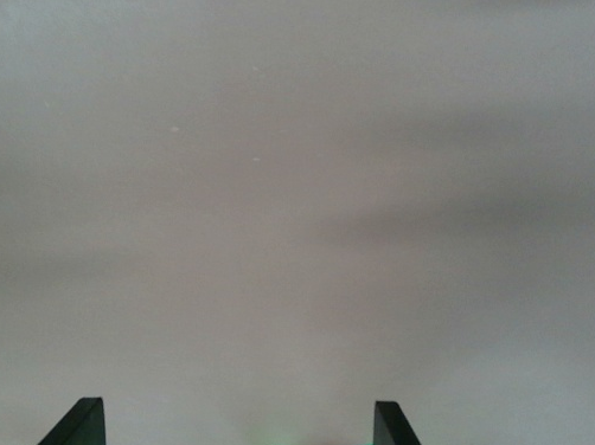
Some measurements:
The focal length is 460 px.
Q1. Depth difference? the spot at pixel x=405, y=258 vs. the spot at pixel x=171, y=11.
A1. ~4.3 in.

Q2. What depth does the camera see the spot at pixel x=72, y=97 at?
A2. ~18.0 in.

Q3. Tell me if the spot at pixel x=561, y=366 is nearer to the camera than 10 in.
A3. Nope.

